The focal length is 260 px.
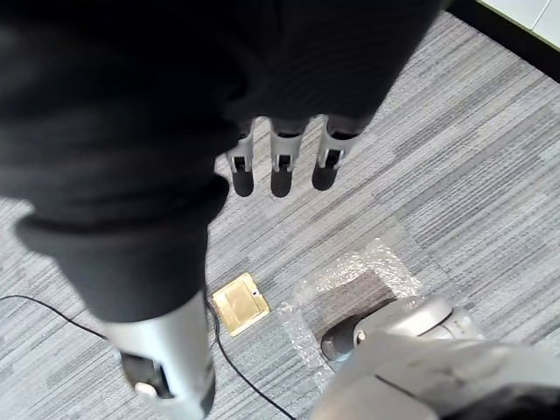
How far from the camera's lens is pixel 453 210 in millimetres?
563

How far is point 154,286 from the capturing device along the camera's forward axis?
0.394 ft

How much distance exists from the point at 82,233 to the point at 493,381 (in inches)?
8.57

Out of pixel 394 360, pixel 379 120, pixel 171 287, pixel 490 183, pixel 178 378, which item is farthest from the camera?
pixel 379 120

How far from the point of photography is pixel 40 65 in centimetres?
6.4

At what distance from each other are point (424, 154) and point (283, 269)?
0.415 meters

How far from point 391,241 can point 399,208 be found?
7.8 cm

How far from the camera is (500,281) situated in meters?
0.518

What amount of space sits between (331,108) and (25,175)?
0.311 feet

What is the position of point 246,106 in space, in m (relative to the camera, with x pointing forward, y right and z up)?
(0.070, -0.007, 0.030)

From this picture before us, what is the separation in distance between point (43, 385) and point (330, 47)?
98.6 cm

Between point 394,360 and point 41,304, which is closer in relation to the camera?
point 394,360

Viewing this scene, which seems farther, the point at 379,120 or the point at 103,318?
the point at 379,120

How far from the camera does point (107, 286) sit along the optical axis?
115mm

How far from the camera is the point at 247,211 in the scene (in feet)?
2.192

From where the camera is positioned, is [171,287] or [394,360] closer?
[171,287]

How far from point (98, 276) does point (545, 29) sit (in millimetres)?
907

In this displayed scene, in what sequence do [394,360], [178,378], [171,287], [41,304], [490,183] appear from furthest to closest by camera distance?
1. [41,304]
2. [490,183]
3. [394,360]
4. [178,378]
5. [171,287]

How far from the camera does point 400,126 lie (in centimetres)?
63.0

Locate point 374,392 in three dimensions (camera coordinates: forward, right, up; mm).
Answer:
(182, 70, -118)

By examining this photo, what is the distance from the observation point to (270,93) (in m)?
0.069

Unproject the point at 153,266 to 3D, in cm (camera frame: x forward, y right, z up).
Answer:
(11.3, -5.1, -1.9)

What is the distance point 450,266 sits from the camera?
54.1cm
